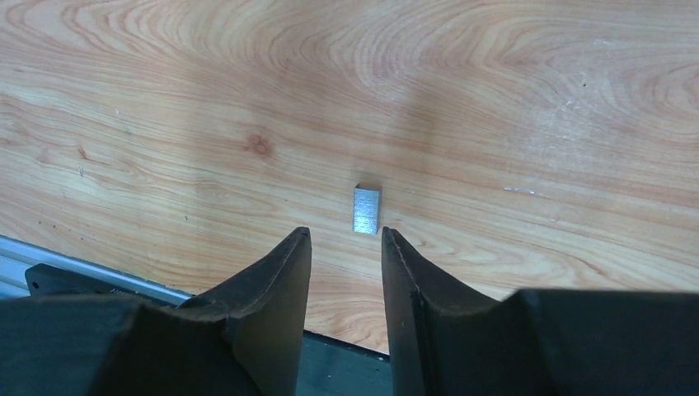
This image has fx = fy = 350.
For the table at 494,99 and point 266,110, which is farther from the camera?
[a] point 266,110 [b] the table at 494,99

[a]

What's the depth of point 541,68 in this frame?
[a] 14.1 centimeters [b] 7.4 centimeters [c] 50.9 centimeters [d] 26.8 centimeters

[a]

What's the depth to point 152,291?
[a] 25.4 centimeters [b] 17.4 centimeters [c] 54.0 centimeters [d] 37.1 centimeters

[a]

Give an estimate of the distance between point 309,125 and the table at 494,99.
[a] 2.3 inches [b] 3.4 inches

[b]

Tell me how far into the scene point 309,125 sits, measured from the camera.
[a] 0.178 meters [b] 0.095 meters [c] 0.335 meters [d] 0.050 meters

[a]

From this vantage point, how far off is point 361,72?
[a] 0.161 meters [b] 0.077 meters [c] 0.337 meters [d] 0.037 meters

[a]

